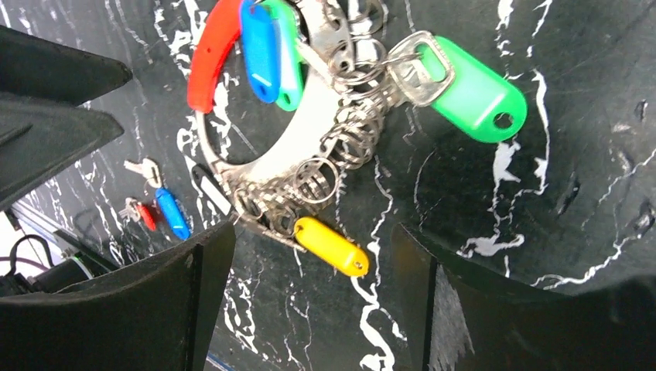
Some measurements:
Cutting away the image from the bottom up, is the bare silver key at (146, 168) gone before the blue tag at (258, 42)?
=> yes
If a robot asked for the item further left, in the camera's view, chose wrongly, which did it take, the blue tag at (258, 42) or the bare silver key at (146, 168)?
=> the blue tag
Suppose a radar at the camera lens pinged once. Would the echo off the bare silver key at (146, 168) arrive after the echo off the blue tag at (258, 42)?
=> yes
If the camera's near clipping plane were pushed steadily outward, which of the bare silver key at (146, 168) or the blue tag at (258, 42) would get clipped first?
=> the blue tag
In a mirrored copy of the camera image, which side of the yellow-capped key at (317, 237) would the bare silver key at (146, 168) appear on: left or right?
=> right
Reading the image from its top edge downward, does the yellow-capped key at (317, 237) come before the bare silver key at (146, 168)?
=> no
